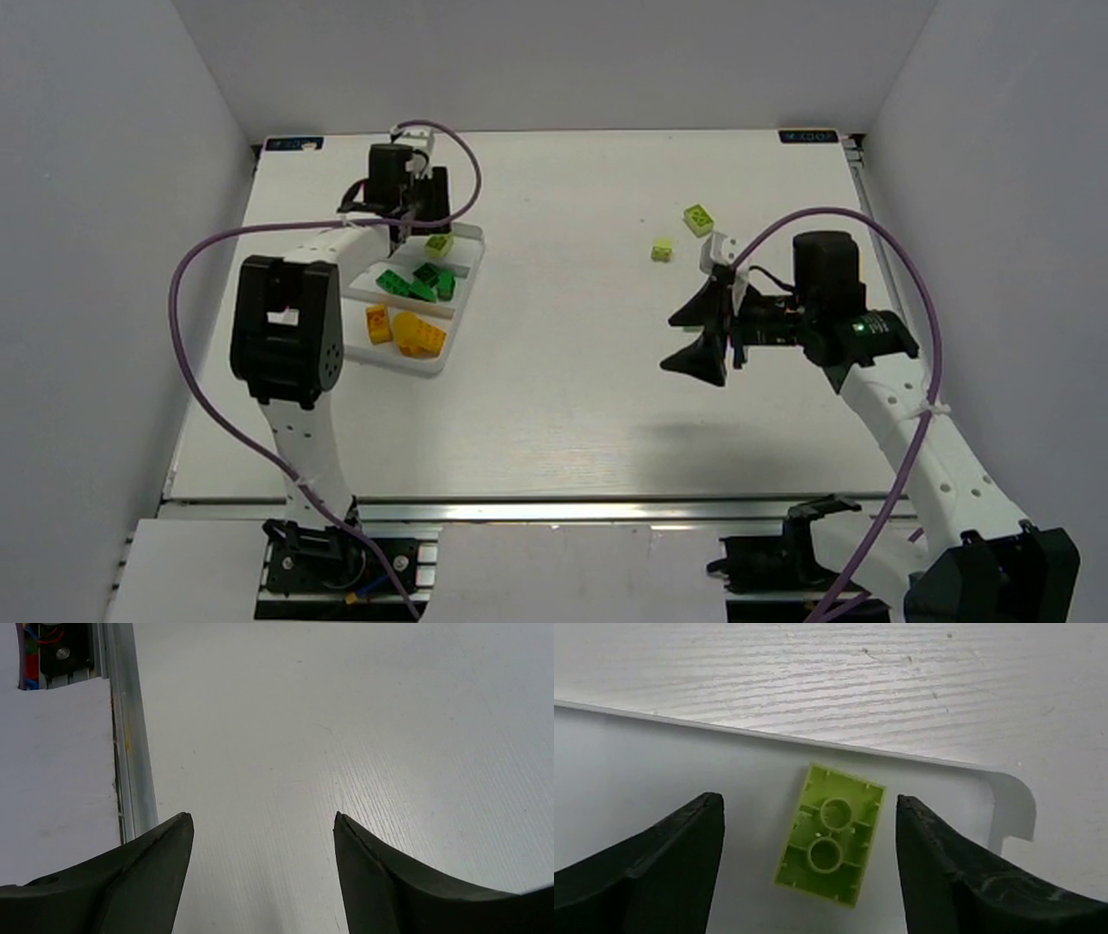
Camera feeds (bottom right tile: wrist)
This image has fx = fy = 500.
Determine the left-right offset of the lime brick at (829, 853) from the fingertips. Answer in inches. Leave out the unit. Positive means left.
-0.3
